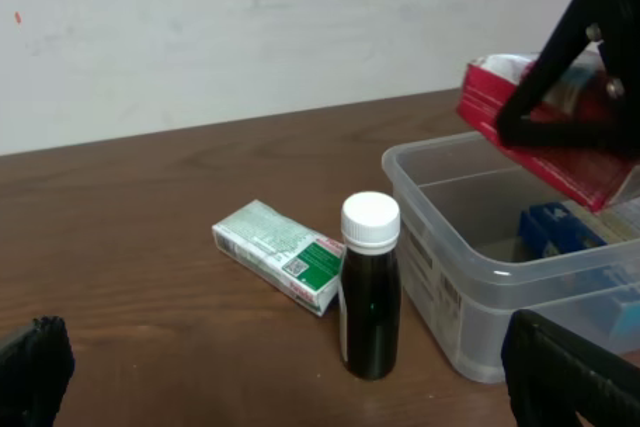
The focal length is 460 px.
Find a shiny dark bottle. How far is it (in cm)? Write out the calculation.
Pixel: (371, 214)
Edge pixels: (340, 286), (400, 286)
Size in the image = 400 - 340 = 60 px
True size ~ 3.2 cm
Depth = focal length * true size / size in the image = 460 * 3.2 / 60 = 24.5 cm
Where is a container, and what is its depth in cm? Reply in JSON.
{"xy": [629, 292], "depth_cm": 22.9}
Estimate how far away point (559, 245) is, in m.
0.314
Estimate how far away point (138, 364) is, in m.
0.297
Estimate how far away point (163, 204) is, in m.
0.461
